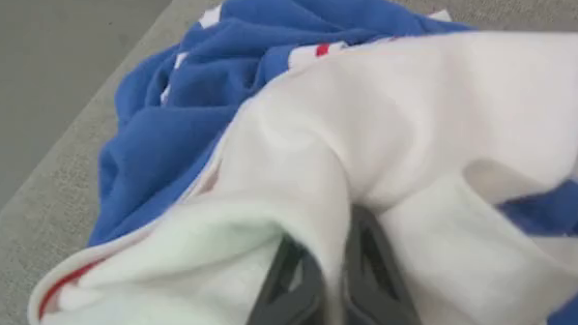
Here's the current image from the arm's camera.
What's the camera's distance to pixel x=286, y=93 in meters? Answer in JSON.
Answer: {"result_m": 0.11}
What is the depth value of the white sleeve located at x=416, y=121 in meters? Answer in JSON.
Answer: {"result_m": 0.10}
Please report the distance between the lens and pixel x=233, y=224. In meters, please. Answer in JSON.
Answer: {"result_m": 0.09}
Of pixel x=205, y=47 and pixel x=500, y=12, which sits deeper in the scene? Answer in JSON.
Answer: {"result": "pixel x=500, y=12"}
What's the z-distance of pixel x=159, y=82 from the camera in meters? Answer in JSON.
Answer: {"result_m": 0.21}
